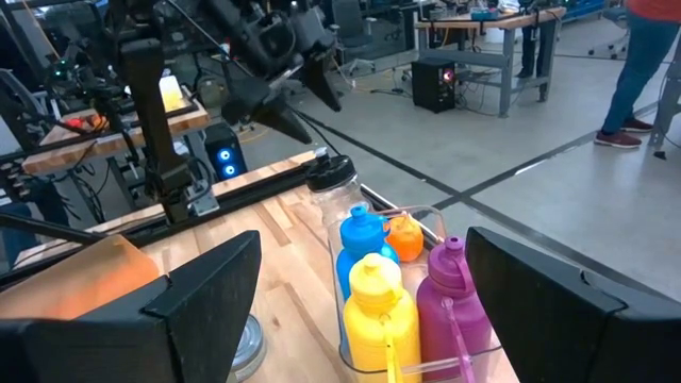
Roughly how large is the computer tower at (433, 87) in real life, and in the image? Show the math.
True size: about 50.6 cm
Edge pixels: (433, 59), (433, 111)
Size in pixels = 111 - 59 = 52 px
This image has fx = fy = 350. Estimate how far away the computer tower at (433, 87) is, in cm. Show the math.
Depth = focal length * true size / size in pixels = 350 * 50.6 / 52 = 340.6 cm
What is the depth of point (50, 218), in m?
1.558
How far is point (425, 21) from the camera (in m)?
3.408
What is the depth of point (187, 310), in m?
0.066
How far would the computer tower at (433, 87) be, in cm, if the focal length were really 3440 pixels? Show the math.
Depth = focal length * true size / size in pixels = 3440 * 50.6 / 52 = 3347.4 cm
